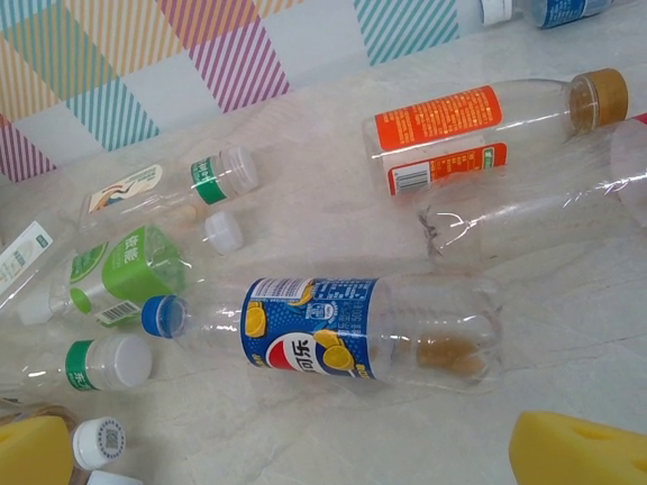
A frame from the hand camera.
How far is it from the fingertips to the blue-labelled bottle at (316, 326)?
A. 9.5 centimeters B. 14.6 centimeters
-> B. 14.6 centimeters
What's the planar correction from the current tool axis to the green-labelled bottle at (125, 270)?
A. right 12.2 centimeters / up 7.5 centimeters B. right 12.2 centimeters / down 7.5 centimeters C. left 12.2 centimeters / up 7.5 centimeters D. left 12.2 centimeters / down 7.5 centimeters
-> D. left 12.2 centimeters / down 7.5 centimeters
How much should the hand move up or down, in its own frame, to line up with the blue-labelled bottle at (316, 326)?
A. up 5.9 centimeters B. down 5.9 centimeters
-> B. down 5.9 centimeters
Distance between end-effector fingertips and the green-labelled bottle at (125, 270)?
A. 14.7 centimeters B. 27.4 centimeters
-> B. 27.4 centimeters
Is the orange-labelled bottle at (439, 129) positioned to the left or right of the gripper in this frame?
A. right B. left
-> A. right
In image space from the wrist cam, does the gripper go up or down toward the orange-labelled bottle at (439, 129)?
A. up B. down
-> A. up
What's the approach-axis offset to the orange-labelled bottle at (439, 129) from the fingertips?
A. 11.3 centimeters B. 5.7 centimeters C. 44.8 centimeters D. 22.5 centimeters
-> D. 22.5 centimeters
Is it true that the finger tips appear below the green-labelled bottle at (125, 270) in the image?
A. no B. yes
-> B. yes
